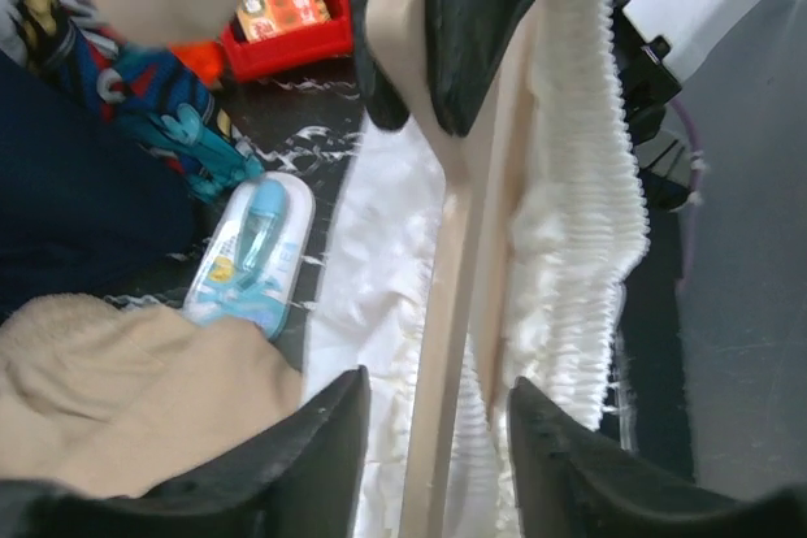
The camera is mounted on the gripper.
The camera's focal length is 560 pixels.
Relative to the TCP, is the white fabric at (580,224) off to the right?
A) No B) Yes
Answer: B
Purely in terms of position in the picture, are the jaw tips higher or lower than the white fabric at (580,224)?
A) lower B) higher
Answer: A
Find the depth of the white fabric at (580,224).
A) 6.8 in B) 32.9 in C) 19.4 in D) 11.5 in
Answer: A
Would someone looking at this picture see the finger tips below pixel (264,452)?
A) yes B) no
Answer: B
